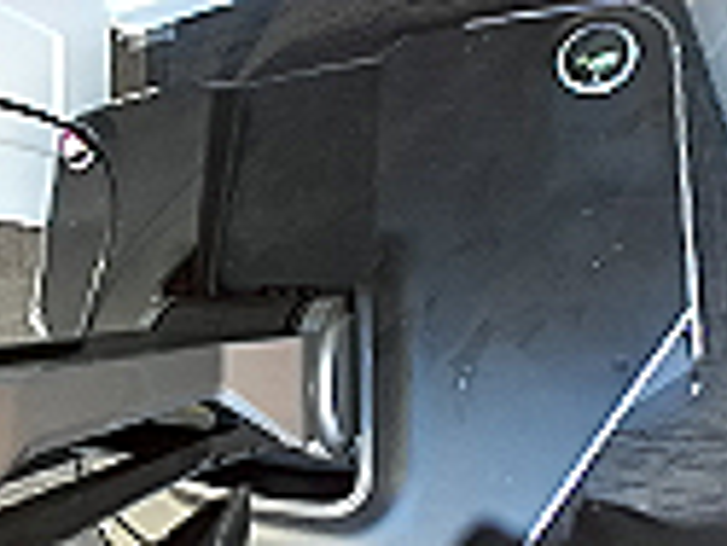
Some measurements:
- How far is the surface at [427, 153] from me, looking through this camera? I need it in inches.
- 17.5 inches
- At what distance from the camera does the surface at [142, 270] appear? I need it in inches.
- 20.7 inches
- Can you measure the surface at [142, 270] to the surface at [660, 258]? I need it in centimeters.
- 47.0 centimeters
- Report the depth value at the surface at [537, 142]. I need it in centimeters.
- 41.6 centimeters
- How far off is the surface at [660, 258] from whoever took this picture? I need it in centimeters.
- 37.9 centimeters
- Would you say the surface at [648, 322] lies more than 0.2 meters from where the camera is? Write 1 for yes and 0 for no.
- 1
